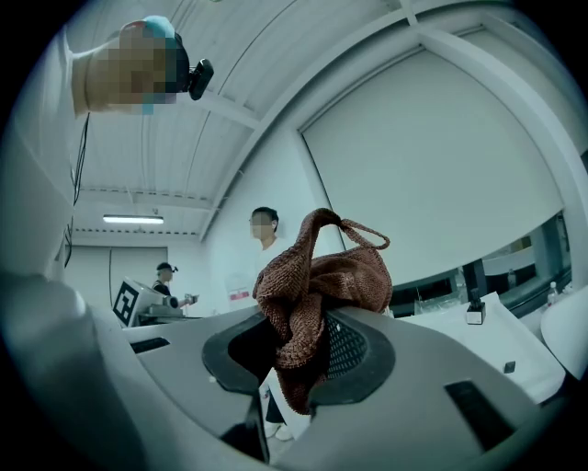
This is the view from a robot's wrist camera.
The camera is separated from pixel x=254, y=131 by 1253 mm.
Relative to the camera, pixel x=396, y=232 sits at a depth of 707 mm.
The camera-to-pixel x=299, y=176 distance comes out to 1056 mm.
